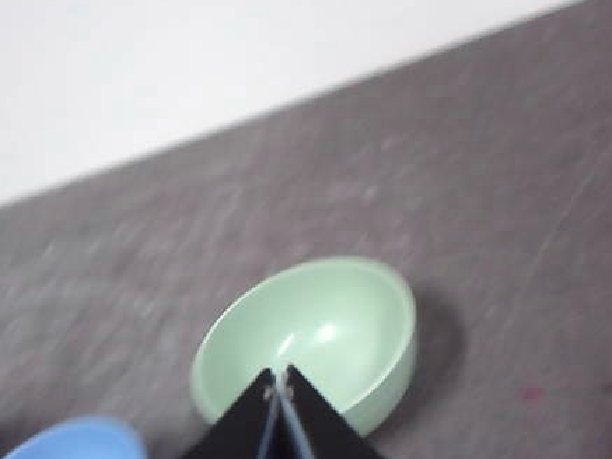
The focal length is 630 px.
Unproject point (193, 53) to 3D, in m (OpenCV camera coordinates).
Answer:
(-0.136, -0.213, 0.775)

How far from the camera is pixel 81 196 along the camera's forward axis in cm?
85.6

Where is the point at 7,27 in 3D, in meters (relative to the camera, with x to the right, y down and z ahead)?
(-0.364, -0.247, 0.775)

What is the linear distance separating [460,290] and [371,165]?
0.208 meters

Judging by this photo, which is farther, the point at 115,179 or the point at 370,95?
the point at 115,179

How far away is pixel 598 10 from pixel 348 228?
0.367 metres

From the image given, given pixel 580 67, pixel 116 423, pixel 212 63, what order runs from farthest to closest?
pixel 212 63
pixel 580 67
pixel 116 423

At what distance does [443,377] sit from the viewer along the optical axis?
369 millimetres

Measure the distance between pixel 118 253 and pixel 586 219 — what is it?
0.454 metres

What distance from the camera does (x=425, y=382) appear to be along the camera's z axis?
37.2 centimetres

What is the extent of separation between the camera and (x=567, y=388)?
332 mm

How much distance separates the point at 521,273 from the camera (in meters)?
0.412

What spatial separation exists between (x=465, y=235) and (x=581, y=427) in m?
0.179

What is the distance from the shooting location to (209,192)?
69.7 cm

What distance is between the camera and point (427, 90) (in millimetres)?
680

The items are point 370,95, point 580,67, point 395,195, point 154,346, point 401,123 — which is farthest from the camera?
point 370,95

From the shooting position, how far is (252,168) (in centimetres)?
70.1

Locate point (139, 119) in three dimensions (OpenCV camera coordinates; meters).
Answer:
(-0.220, -0.145, 0.835)

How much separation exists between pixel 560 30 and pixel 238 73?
0.361m

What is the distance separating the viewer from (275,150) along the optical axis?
717 mm

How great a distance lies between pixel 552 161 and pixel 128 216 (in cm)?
46.6

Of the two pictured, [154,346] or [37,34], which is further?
[37,34]

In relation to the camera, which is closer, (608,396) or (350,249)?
(608,396)
